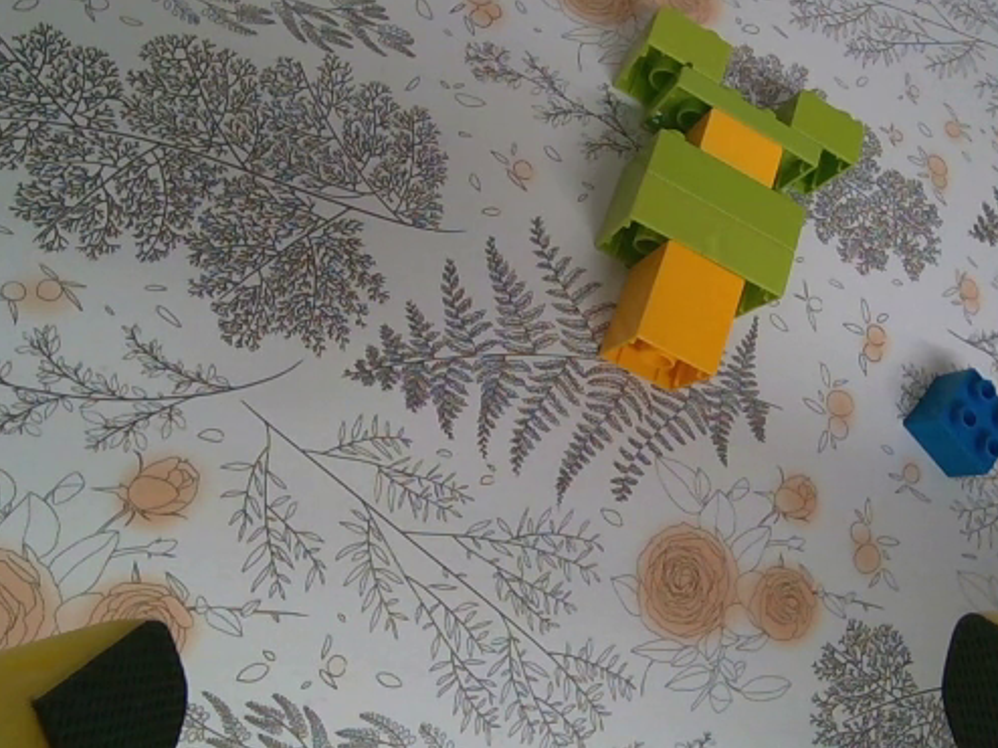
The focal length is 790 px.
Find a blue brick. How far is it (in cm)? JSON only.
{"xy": [964, 425], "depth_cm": 31.4}
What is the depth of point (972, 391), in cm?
31.7
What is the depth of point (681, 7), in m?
0.333
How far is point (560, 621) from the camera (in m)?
0.262
